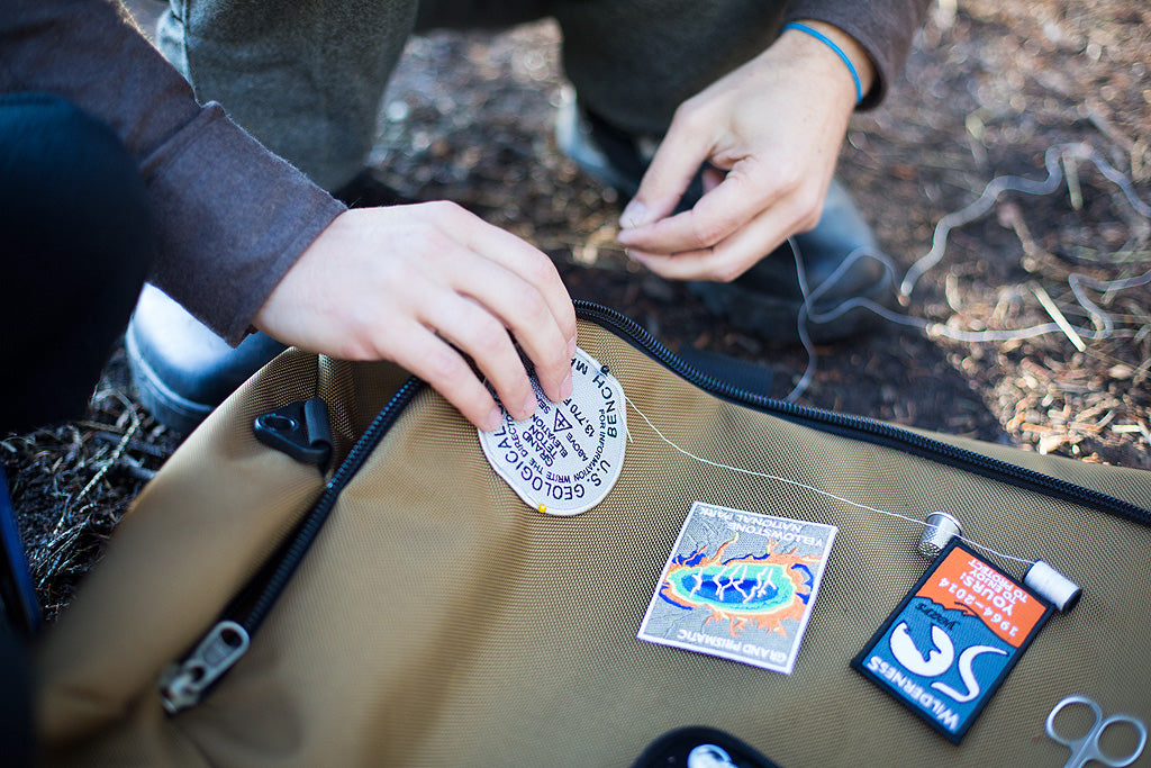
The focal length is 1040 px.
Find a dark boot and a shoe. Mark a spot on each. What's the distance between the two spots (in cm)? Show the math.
Dark boot: at (200, 353), depth ≈ 59.7 cm
Shoe: at (772, 273), depth ≈ 72.0 cm
Gap in the image plane ≈ 35.5 cm
Depth gap = 72.0 - 59.7 = 12.3 cm
Total distance = sqrt(gap in the image plane^2 + depth gap^2) = sqrt(35.5^2 + 12.3^2) = 37.6 cm
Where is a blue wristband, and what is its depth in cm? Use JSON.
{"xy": [834, 48], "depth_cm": 59.7}
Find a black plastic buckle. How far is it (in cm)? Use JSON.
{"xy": [298, 432], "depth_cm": 45.3}
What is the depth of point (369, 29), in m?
0.62
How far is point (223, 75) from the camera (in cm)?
61.9
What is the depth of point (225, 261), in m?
0.45
